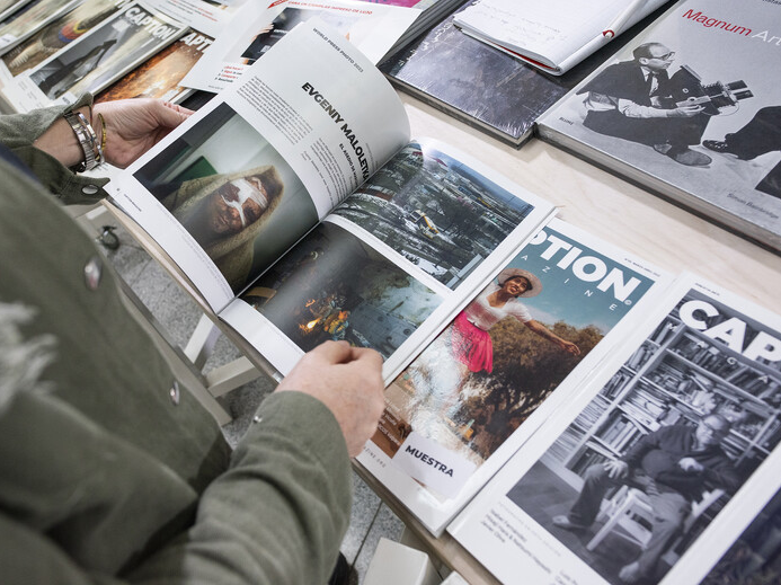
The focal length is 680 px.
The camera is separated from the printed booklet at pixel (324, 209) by 24.7 in.
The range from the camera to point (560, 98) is 25.7 in.
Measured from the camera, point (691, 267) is 21.1 in away.
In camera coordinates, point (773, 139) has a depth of 21.7 in.
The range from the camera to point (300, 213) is 24.1 in.
